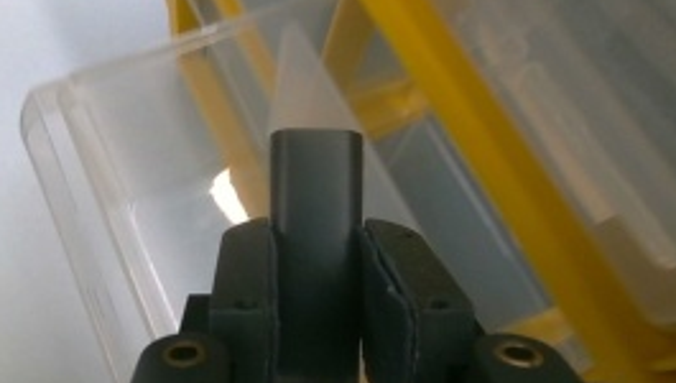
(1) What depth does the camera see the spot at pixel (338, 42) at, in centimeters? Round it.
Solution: 19 cm.
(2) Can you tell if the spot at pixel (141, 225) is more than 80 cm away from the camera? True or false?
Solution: False.
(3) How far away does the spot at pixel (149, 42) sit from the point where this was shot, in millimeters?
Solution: 379 mm.
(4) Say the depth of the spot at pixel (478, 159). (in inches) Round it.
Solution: 5 in.
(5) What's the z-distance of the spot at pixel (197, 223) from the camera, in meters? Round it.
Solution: 0.33 m.
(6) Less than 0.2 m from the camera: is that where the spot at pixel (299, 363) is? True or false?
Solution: True.
